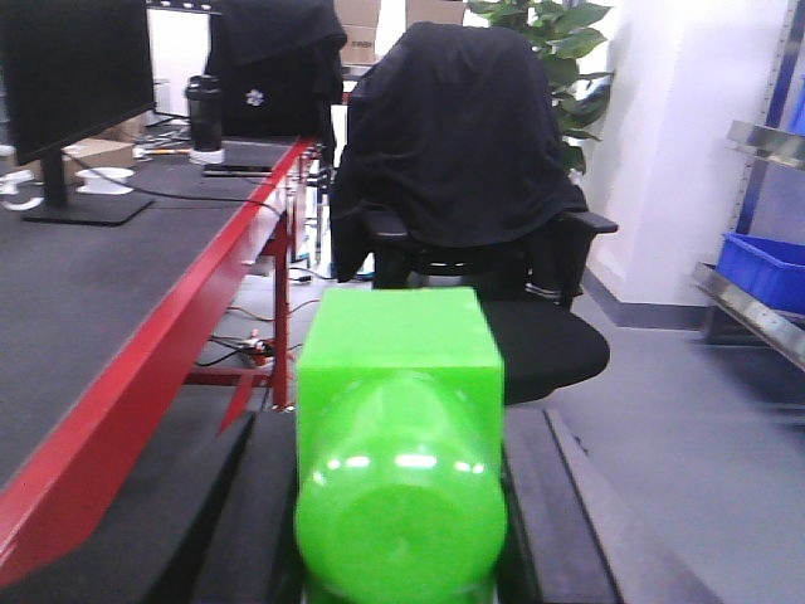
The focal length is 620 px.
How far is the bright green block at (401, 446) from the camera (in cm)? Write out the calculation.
Real size ≈ 2.9 cm
Edges: (297, 446), (501, 446)
Size in the image = 501 - 297 = 204 px
Depth = focal length * real size / size in the image = 620 * 2.9 / 204 = 8.8 cm
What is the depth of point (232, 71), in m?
1.81
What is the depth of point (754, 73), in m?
2.14
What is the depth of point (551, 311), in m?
1.63
